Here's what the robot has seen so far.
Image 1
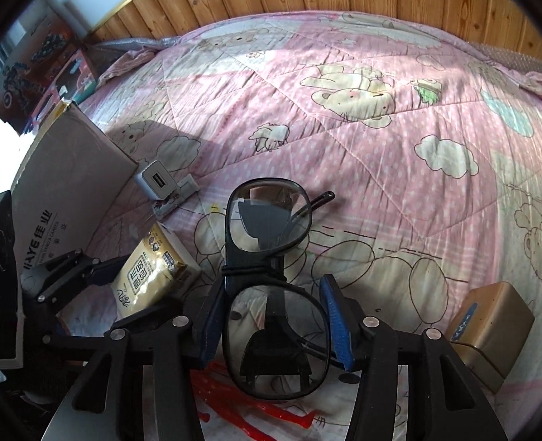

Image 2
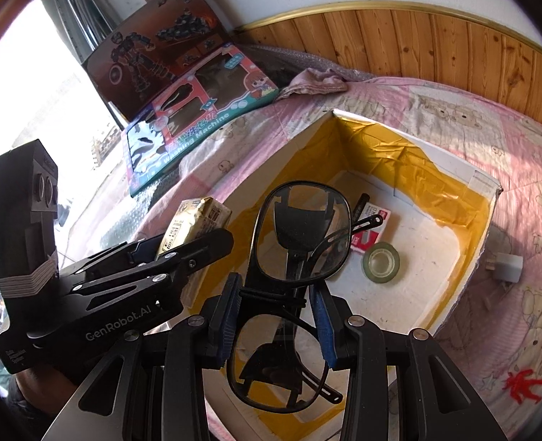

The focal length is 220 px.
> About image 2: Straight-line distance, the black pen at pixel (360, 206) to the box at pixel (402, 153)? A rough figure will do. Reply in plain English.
4 in
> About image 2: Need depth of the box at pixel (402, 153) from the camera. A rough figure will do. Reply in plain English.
Estimated at 8 in.
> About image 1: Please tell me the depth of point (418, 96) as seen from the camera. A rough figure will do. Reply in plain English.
About 7 in from the camera.
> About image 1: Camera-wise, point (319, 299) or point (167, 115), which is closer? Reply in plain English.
It looks like point (319, 299) is nearer.
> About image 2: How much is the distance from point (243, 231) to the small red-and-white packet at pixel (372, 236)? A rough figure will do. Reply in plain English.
I get 6 in.
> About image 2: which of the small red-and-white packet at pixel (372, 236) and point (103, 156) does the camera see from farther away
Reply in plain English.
That's point (103, 156).
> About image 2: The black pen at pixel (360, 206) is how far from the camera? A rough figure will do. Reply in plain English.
11 in or so.
